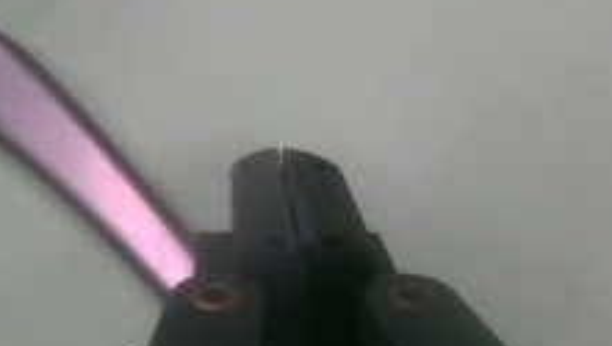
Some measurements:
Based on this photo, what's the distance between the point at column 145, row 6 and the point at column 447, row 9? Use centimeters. Approx. 6.5 cm.
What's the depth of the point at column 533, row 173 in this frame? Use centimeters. Approx. 12.8 cm.
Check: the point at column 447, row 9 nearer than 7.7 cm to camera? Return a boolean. False
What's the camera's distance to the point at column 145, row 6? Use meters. Approx. 0.124 m.
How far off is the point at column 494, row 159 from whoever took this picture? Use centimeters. Approx. 12.8 cm.
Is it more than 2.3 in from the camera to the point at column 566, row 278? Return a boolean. True
